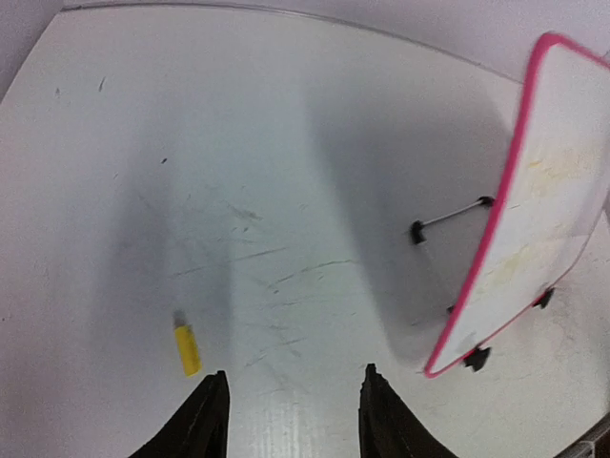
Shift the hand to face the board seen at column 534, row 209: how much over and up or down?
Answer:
0.154 m right / 0.021 m up.
